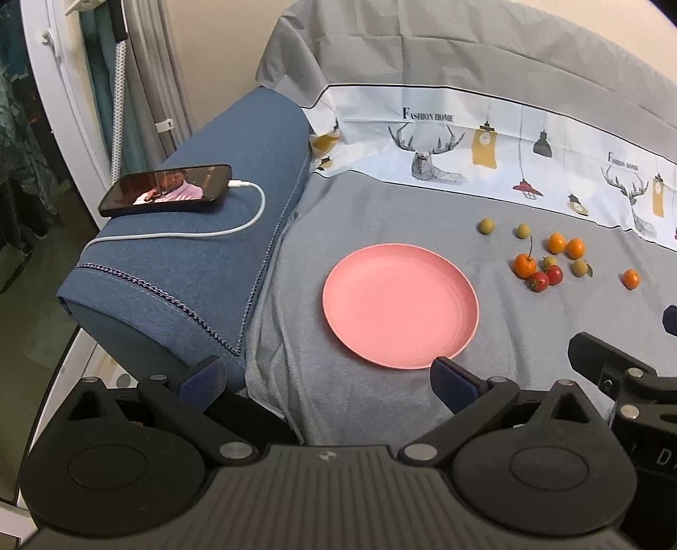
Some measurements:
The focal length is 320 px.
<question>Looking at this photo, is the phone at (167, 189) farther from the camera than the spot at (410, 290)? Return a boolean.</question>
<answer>False</answer>
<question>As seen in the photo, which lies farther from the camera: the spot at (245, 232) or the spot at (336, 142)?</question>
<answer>It would be the spot at (336, 142).</answer>
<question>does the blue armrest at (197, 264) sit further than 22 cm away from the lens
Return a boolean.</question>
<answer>True</answer>
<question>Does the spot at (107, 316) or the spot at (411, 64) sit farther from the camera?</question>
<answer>The spot at (411, 64) sits farther back.</answer>
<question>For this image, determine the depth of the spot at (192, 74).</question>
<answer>It's roughly 81.4 cm from the lens.</answer>
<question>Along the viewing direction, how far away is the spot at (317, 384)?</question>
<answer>Depth: 33.9 cm.</answer>
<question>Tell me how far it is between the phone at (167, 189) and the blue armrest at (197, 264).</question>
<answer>Straight line: 10.7 cm.</answer>
